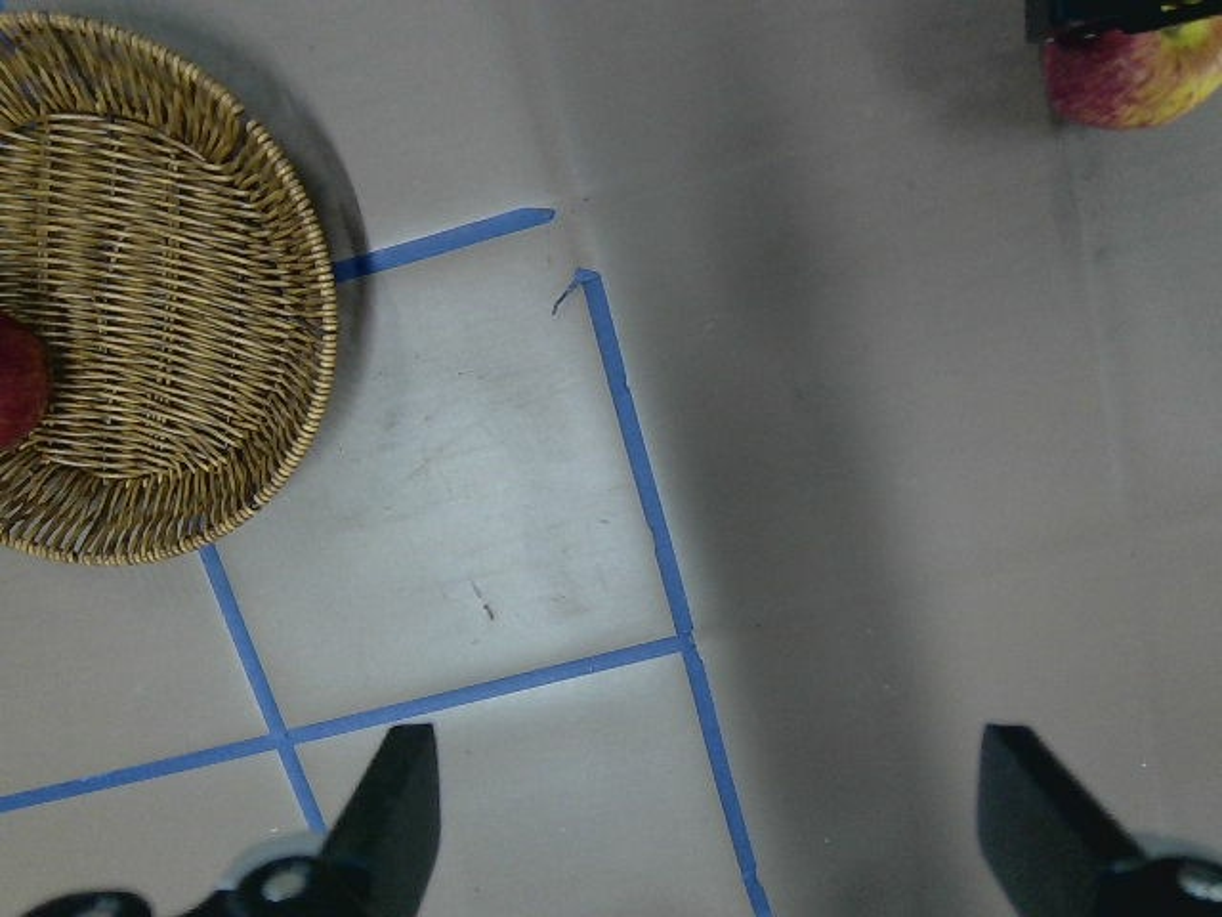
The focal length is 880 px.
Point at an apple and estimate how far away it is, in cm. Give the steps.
Pixel: (23, 354)
Edges: (24, 327), (24, 438)
Size in the image = 438 - 327 = 111 px
True size ~ 5.3 cm
Distance = focal length * true size / size in the image = 880 * 5.3 / 111 = 42.0 cm
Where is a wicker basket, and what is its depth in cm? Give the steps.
Pixel: (167, 266)
Edges: (168, 52), (168, 554)
Size in the image = 554 - 52 = 502 px
True size ~ 23.4 cm
Distance = focal length * true size / size in the image = 880 * 23.4 / 502 = 41.0 cm
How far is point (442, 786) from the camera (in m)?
0.509
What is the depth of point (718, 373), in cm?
45.2
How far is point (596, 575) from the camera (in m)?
0.478
